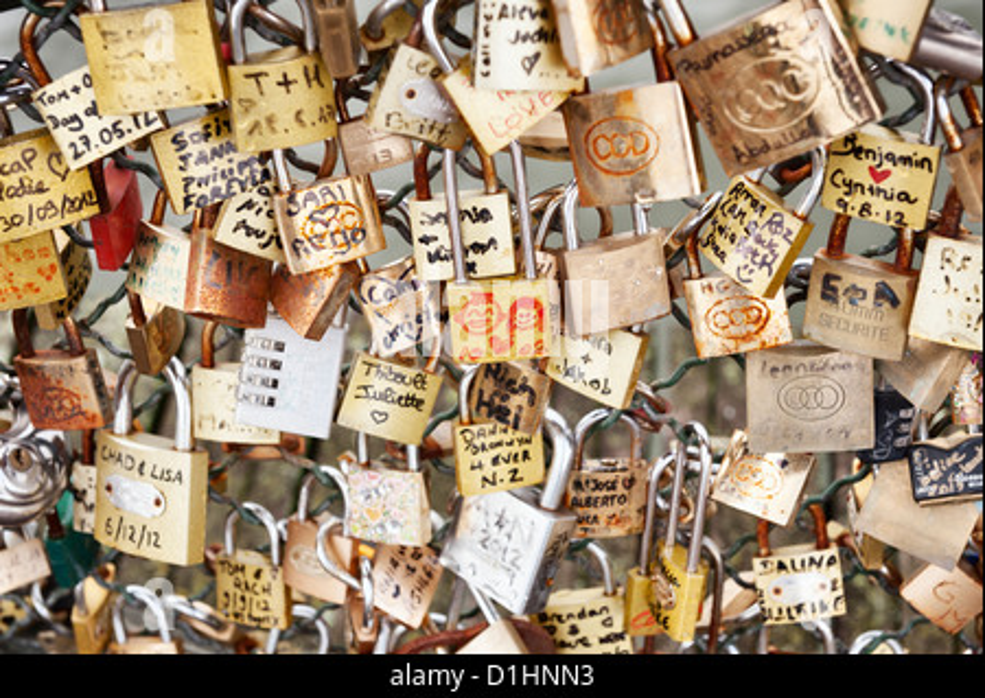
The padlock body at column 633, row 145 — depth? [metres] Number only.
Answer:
0.571
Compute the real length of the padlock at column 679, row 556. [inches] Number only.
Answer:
3.2
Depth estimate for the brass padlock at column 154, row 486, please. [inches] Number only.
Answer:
26.4
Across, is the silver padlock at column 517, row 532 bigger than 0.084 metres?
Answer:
nope
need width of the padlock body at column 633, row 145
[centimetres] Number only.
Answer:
4.7
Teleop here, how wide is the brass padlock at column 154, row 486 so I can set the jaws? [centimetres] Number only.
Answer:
4.1
